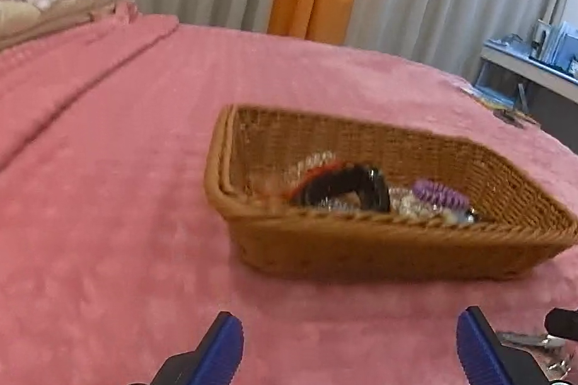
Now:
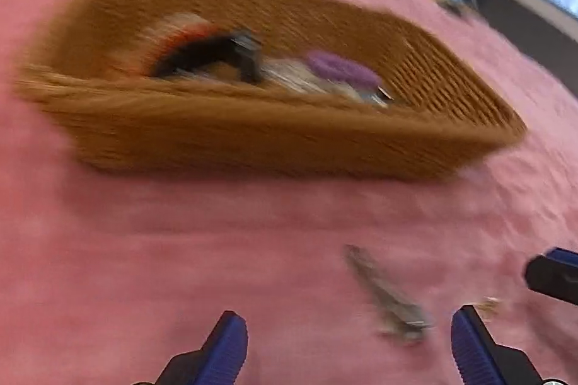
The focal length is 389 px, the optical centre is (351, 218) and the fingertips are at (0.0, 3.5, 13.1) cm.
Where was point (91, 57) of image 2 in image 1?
[241, 180]
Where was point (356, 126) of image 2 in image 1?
[462, 243]
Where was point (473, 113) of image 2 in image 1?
[542, 221]
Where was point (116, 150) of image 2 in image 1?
[283, 258]
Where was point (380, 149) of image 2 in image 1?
[477, 257]
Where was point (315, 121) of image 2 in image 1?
[435, 240]
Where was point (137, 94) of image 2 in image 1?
[308, 219]
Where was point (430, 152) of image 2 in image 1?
[513, 256]
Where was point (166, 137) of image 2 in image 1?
[323, 250]
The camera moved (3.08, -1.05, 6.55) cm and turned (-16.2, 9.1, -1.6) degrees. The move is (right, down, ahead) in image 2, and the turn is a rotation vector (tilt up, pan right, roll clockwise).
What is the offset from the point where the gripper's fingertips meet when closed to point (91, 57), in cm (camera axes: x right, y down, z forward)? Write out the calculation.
Match in image 1: (241, 180)
Lens distortion: too large to triangulate
Depth ≈ 17.7 cm
Right of the camera ≈ -15.4 cm
Down from the camera ≈ -9.6 cm
From the fingertips = (right, down, depth) - fingertips = (-15.4, -9.6, 17.7) - (0.0, 3.5, 13.1) = (-15.4, -13.1, 4.6) cm
Would closing now pinch that exact spot? no
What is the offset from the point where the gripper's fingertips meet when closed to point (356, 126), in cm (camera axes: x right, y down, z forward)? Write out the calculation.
Match in image 1: (462, 243)
Lens distortion: too large to triangulate
Depth ≈ 16.4 cm
Right of the camera = (x - centre x) * depth / focal length = (356 - 351) * 16.4 / 389 = 0.2 cm
Down from the camera = (y - centre y) * depth / focal length = (126 - 218) * 16.4 / 389 = -3.9 cm
From the fingertips = (right, down, depth) - fingertips = (0.2, -3.9, 16.4) - (0.0, 3.5, 13.1) = (0.2, -7.4, 3.3) cm
Would closing now pinch that exact spot? no
